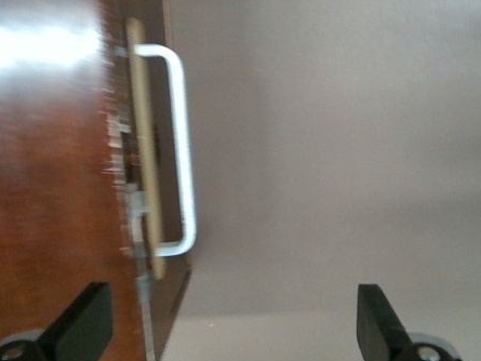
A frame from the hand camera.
**Question:** Find: distance between gripper tips and the white U-shaped bar handle.
[a] 65 mm [b] 118 mm [c] 216 mm
**Answer:** c

